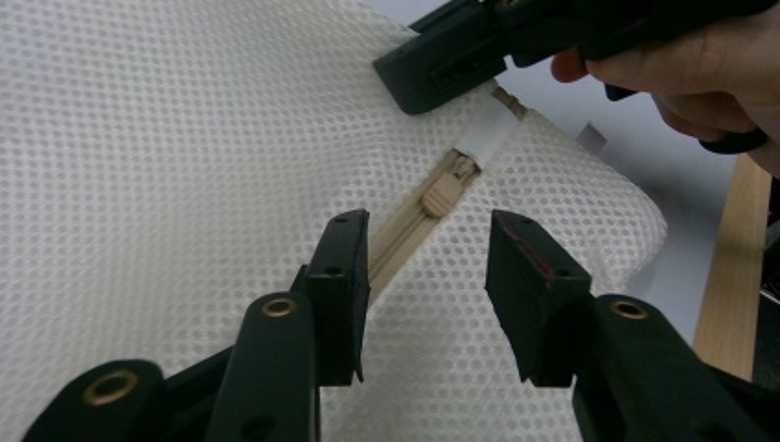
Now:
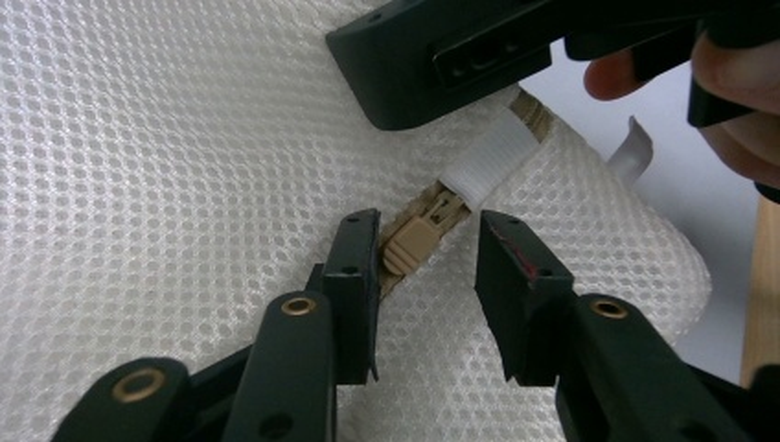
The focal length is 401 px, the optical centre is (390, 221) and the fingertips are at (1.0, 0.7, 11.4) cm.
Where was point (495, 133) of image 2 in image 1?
[488, 112]
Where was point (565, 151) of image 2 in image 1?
[540, 128]
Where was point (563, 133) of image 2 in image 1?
[535, 116]
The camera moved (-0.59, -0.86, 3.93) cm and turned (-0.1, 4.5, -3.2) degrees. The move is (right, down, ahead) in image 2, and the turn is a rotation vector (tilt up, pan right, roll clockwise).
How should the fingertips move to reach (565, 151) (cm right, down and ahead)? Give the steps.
Match in image 1: (540, 128)
Lens distortion: small
With the camera's turn undone = (540, 128) rotated by (0.1, -4.5, 3.2) degrees = (510, 137)
Shift in x = 510 − 565 = -55 px
Pixels from centre = 510 − 390 = 120 px
Depth = (focal length × move right − pixels from centre × move ahead) ÷ shift = (401 × (-0.59) − 120 × 3.93) ÷ (-55) = (-236.59 − 471.6) ÷ (-55) = -708.19 ÷ (-55) = 12.9 cm
Right of the camera = (x − centre x) × depth ÷ focal length = (565 − 390) × 12.9 ÷ 401 = 5.6 cm
Down from the camera = (y − centre y) × depth ÷ focal length = (151 − 221) × 12.9 ÷ 401 = -2.3 cm
From the fingertips = (right, down, depth) − fingertips = (5.6, -2.3, 12.9) − (1.0, 0.7, 11.4) = (4.6, -3.0, 1.5) cm
Between the fingers? no
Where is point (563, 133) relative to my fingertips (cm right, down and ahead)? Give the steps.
Match in image 1: (535, 116)
Lens distortion: small
With the camera's turn undone = (535, 116) rotated by (0.1, -4.5, 3.2) degrees = (506, 125)
Shift in x = 506 − 563 = -57 px
Pixels from centre = 506 − 390 = 116 px
Depth = (focal length × move right − pixels from centre × move ahead) ÷ shift = (401 × (-0.59) − 116 × 3.93) ÷ (-57) = (-236.59 − 455.88) ÷ (-57) = -692.47 ÷ (-57) = 12.1 cm
Right of the camera = (x − centre x) × depth ÷ focal length = (563 − 390) × 12.1 ÷ 401 = 5.2 cm
Down from the camera = (y − centre y) × depth ÷ focal length = (133 − 221) × 12.1 ÷ 401 = -2.7 cm
From the fingertips = (right, down, depth) − fingertips = (5.2, -2.7, 12.1) − (1.0, 0.7, 11.4) = (4.2, -3.4, 0.7) cm
Between the fingers? no
